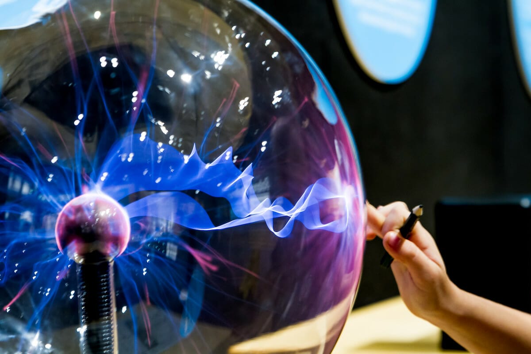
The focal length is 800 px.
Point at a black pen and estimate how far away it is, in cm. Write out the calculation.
Location: (404, 232)
Endpoints: (382, 266), (421, 205)
Size in pixels = sqrt((421 - 382)^2 + (266 - 205)^2) = 72 px
Physical size: about 8.5 cm
Depth = focal length * physical size / size in pixels = 800 * 8.5 / 72 = 94.4 cm
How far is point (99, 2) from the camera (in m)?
0.686
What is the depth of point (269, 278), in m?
0.665
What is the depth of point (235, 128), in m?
0.662
